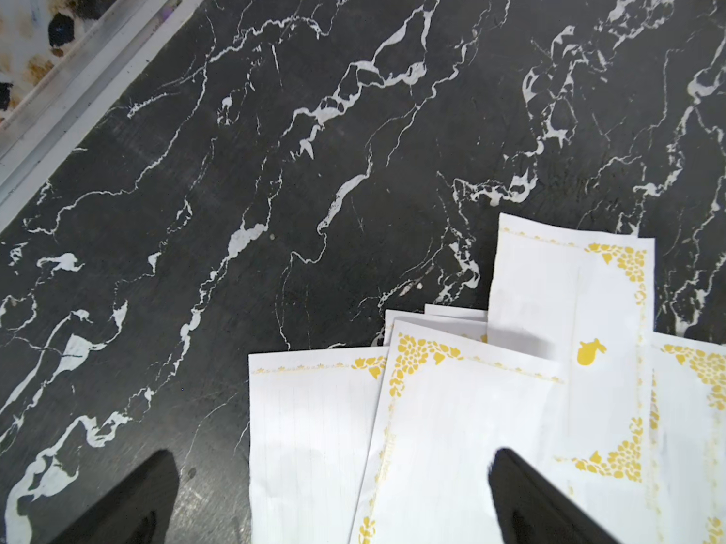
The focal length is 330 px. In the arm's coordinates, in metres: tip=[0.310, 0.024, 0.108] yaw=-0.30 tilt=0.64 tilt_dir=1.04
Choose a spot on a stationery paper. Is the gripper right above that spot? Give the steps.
Stationery paper: at (314, 390)
Spot straight below the gripper: (308, 402)
Gap right in the image ≈ 0.004 m
Gap up in the image ≈ 0.008 m
Image right, in the arm's axes = (cos(yaw), sin(yaw)) = (cos(-0.30), sin(-0.30)) = (0.955, -0.296)
Image up, in the arm's axes = (-sin(yaw), cos(yaw)) = (0.296, 0.955)
Move = gap right × image right + gap up × image up = 0.004 × (0.955, -0.296) + 0.008 × (0.296, 0.955) = (0.006, 0.006) m
Target = tip + move = (0.310, 0.024) + (0.006, 0.006) = (0.316, 0.030) m
Distance to move = √(0.006² + 0.006²) = 0.008 m
Lined up (within 0.02 m)? 0.008 < 0.02, so yes
